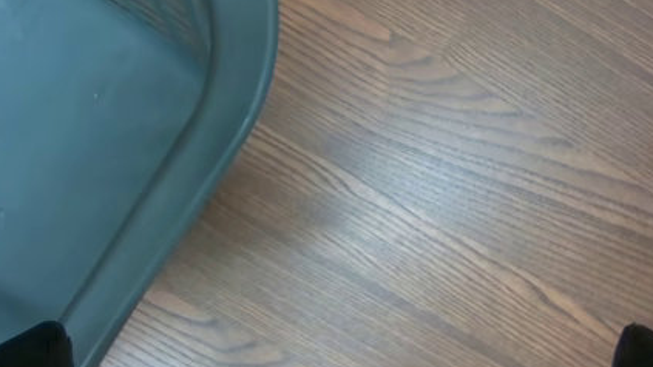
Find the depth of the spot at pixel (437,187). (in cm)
Around 43.2 cm
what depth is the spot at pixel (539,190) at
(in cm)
Around 43.6 cm
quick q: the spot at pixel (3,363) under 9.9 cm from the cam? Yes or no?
Yes
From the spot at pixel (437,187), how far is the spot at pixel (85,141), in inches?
Around 11.6 in
